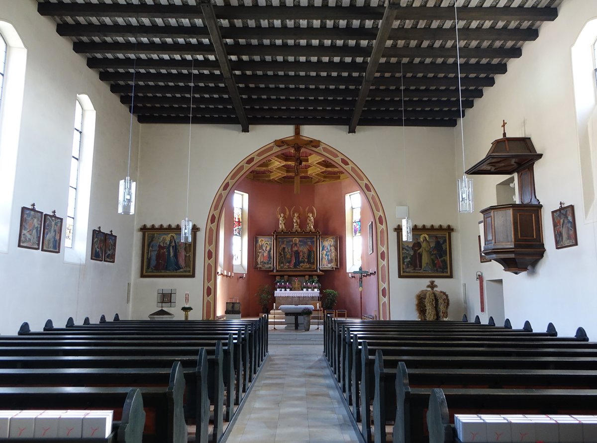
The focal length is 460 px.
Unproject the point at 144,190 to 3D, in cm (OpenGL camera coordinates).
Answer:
(-456, 93, -1349)

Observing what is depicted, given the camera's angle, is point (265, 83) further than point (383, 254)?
No

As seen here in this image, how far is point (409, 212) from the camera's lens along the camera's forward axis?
13422 millimetres

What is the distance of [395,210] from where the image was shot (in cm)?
1341

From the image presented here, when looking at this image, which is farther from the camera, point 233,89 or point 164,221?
point 164,221

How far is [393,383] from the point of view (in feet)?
12.0

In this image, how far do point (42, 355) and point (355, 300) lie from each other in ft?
46.6

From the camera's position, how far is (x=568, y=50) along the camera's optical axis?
7.92 metres

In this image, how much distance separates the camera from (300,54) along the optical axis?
9.71 meters

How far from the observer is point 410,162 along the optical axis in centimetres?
1370

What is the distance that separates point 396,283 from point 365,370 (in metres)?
8.99

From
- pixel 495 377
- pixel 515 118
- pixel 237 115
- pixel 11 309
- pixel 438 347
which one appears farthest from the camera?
pixel 237 115

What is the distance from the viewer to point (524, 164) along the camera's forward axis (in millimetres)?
9180

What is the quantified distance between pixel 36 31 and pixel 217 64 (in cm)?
353

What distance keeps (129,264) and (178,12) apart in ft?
24.0

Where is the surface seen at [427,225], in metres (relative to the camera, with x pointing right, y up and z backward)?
(3.75, -0.13, -13.33)

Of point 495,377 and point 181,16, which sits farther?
point 181,16

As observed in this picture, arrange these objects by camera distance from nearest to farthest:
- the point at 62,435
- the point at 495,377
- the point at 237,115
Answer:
the point at 62,435 → the point at 495,377 → the point at 237,115

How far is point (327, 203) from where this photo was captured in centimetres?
2005

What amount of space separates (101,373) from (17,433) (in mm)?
1303

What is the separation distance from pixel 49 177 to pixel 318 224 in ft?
41.7

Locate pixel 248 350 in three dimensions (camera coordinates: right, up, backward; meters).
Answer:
(-0.76, -1.95, -6.87)

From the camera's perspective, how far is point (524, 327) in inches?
284
